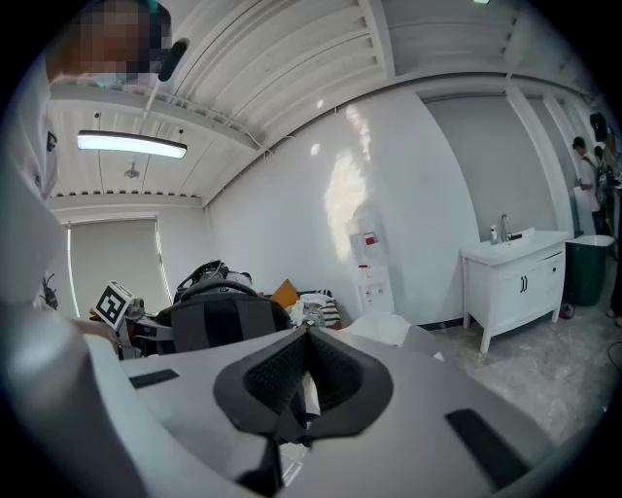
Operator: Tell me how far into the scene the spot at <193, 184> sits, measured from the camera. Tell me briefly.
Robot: 2.1 meters or so.
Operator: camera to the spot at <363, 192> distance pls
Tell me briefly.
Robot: Estimated at 1.4 meters.
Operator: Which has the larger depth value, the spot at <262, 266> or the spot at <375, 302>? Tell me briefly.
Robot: The spot at <262, 266> is the more distant one.
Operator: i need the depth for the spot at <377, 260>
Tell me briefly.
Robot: Estimated at 1.2 meters.
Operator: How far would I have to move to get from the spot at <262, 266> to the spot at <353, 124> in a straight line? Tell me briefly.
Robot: Just about 2.2 meters.
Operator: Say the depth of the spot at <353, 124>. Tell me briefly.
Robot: Maybe 1.3 meters.
